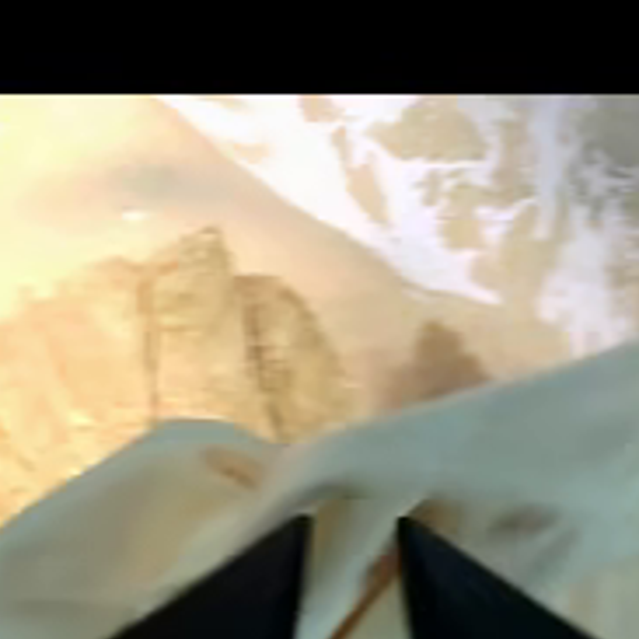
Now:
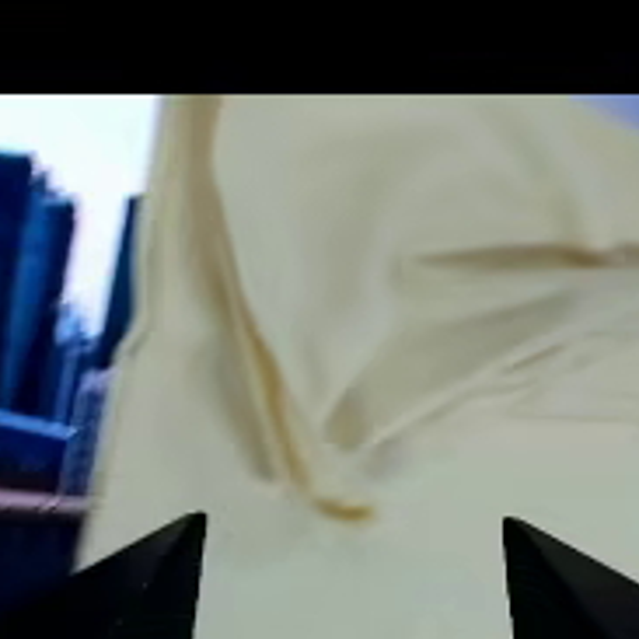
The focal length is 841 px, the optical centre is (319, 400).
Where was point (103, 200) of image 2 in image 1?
out of view
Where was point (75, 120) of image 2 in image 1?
out of view
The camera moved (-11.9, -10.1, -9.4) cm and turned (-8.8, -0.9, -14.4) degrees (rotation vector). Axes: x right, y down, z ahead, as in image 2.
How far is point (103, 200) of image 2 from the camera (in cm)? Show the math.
Match in image 1: out of view, so can't triangulate
Depth ≈ 27.2 cm
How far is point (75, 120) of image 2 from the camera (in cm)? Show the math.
Match in image 1: out of view, so can't triangulate
Depth ≈ 26.0 cm
